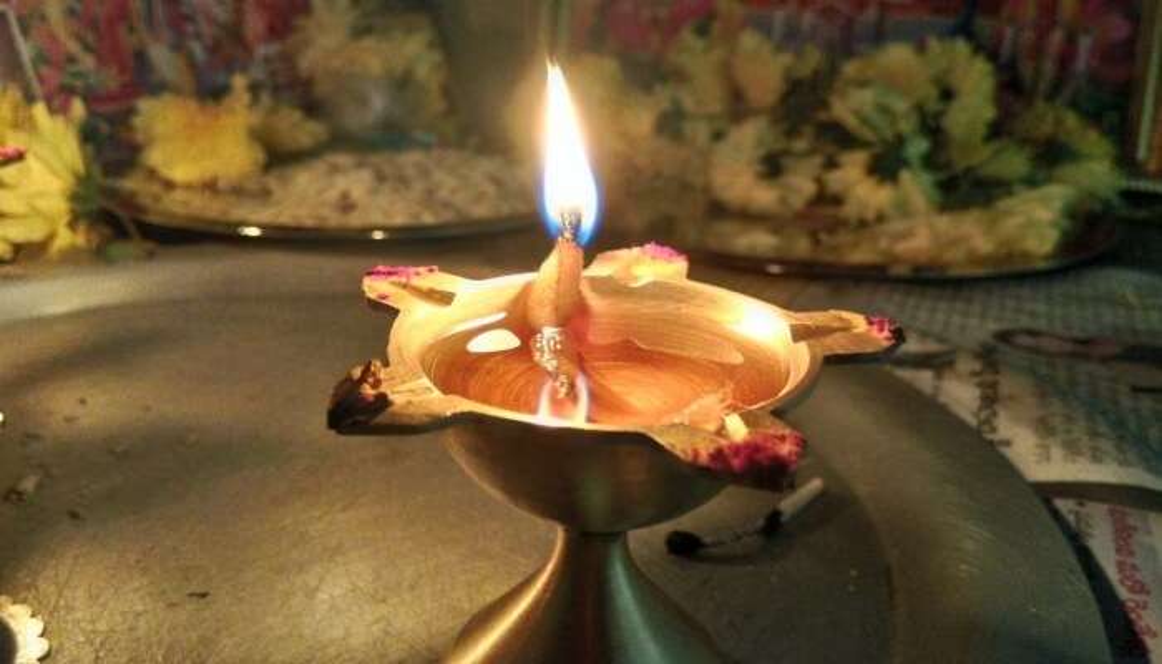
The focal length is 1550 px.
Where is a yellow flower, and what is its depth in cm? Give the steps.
Position in the image: (200, 136)
Opposite edges: (135, 131), (261, 145)
Apparent size = sqrt((261 - 135)**2 + (145 - 131)**2) = 127 px
Actual size ~ 4.9 cm
Depth = focal length * actual size / apparent size = 1550 * 4.9 / 127 = 59.8 cm
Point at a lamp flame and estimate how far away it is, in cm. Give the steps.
Position in the image: (566, 165)
Opposite edges: (553, 63), (580, 243)
Apparent size = sqrt((580 - 553)**2 + (243 - 63)**2) = 182 px
Actual size ~ 3.4 cm
Depth = focal length * actual size / apparent size = 1550 * 3.4 / 182 = 29.0 cm
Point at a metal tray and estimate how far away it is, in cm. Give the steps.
Position in the image: (1066, 258)
Opposite edges: (698, 254), (1116, 244)
Apparent size = sqrt((1116 - 698)**2 + (254 - 244)**2) = 418 px
Actual size ~ 14.7 cm
Depth = focal length * actual size / apparent size = 1550 * 14.7 / 418 = 54.5 cm
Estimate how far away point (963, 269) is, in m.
0.517
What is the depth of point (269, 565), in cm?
33.1
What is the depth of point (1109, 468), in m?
0.380
